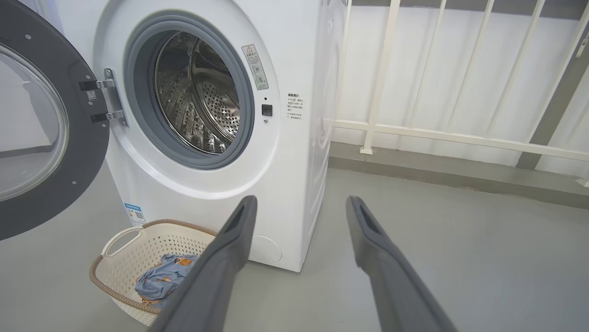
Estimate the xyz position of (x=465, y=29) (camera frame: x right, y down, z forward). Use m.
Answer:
(0.760, -0.593, 0.969)

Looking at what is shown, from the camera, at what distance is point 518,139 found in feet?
3.59

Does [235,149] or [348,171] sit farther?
[348,171]

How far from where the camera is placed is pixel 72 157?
0.47 meters

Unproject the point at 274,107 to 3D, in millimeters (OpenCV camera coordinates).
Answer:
(-36, -110, 445)

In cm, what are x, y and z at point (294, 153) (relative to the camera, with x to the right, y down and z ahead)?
(0.2, -2.2, 45.7)

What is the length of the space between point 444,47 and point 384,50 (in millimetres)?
270

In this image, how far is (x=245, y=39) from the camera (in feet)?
1.33

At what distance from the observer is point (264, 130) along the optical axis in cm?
47.5

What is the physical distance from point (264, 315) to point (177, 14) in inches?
26.32

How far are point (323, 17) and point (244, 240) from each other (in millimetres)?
401

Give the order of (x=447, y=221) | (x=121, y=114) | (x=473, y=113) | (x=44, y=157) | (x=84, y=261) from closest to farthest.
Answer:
(x=44, y=157) → (x=121, y=114) → (x=84, y=261) → (x=447, y=221) → (x=473, y=113)

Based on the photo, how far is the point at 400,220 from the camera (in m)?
0.89

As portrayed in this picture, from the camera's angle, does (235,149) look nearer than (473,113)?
Yes

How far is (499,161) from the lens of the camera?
121.4cm

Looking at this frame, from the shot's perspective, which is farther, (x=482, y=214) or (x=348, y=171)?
(x=348, y=171)

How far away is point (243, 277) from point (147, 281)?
234mm

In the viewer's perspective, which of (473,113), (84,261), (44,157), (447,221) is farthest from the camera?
(473,113)

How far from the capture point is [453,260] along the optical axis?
27.88 inches

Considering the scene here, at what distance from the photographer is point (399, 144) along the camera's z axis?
133.0 cm

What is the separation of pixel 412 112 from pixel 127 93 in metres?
1.19

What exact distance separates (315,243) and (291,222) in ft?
0.86

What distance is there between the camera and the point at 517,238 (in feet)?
2.61
